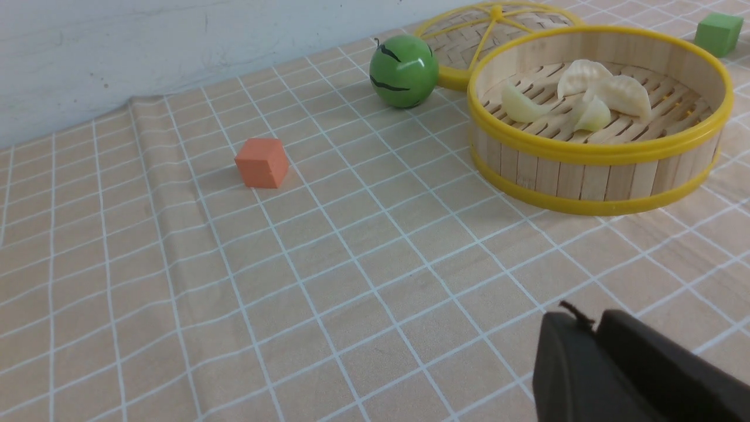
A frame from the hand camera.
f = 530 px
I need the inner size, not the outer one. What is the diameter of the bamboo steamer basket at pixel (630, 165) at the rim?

201 millimeters

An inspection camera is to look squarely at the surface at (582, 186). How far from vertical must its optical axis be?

89 degrees

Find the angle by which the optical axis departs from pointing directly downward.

49 degrees

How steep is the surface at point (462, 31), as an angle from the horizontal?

11 degrees

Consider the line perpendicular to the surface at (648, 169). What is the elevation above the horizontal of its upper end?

0 degrees

